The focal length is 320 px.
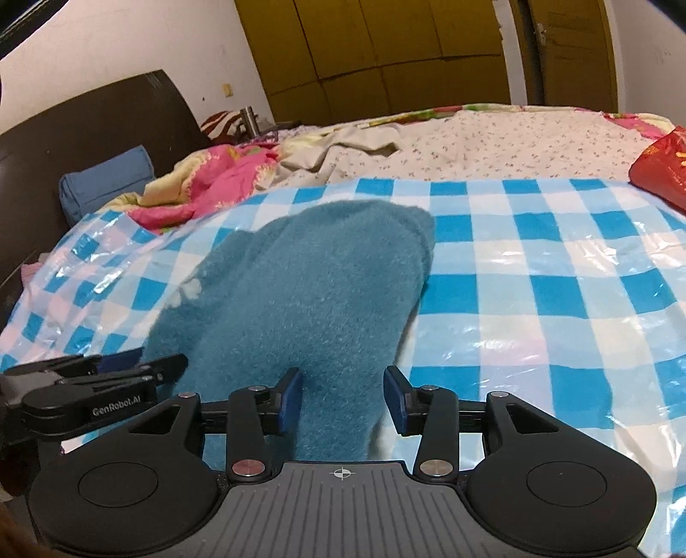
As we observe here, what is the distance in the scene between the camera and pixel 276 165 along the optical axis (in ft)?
2.694

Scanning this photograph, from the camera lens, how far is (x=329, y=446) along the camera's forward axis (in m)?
0.145

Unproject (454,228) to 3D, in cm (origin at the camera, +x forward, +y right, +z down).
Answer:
(36.3, 13.2, -8.3)

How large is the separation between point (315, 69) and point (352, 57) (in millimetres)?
269

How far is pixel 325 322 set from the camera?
0.624ft

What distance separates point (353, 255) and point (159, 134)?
1256 mm

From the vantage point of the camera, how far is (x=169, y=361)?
0.203 m

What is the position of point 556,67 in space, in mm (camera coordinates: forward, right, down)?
(1516, 1585, -1712)

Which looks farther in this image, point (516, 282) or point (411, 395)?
point (516, 282)

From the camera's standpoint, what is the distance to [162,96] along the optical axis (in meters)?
1.023

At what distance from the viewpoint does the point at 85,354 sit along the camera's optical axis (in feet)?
1.242

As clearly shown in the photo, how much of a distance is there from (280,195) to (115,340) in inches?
13.89

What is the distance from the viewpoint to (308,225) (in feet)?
0.902

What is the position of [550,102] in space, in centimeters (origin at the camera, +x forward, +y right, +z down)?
(172.3, 157.4, -148.1)

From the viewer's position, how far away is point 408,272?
0.241 meters

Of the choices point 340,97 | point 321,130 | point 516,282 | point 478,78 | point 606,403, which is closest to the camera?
point 606,403

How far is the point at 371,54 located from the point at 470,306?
6.693 ft

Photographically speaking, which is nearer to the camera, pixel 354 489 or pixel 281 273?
pixel 354 489

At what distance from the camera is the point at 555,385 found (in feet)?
0.628

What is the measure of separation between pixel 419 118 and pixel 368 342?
3.177 feet

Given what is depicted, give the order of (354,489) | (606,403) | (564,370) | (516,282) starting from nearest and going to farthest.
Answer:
(354,489) < (606,403) < (564,370) < (516,282)

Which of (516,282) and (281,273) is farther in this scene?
(516,282)

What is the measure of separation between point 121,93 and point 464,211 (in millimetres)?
1346
